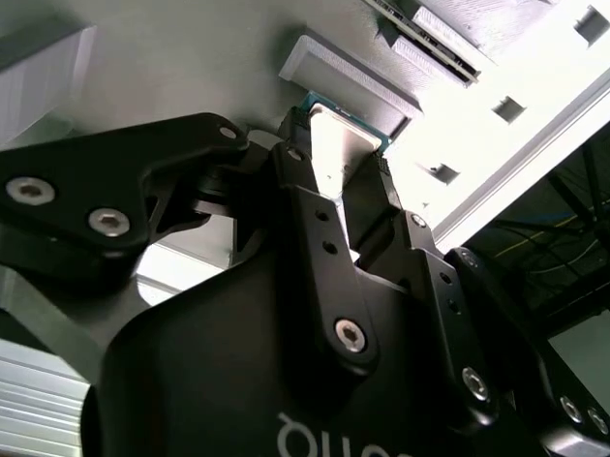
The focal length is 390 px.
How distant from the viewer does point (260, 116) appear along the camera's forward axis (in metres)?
0.166

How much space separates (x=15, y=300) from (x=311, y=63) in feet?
0.389

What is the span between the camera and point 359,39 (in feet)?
0.476

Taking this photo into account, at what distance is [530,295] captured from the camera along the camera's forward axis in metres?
1.485

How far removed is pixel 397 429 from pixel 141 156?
0.250ft

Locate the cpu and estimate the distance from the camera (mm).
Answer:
(339, 143), 153 mm

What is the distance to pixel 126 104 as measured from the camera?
0.163 meters

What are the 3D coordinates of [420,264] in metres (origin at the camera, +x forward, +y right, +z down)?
(0.105, 0.032, 0.010)

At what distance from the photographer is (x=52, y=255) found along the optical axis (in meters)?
0.062

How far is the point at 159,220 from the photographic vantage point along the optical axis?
0.102 meters

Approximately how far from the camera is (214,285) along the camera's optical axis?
7.5 cm

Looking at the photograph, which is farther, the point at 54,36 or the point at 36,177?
the point at 54,36

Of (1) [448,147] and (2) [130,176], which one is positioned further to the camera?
(1) [448,147]

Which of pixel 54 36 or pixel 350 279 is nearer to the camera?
pixel 350 279

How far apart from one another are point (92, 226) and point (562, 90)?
187mm

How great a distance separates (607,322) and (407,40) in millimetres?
1231

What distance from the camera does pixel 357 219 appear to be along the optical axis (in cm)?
15.1

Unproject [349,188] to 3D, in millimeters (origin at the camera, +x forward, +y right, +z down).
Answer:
(164, 19, -17)
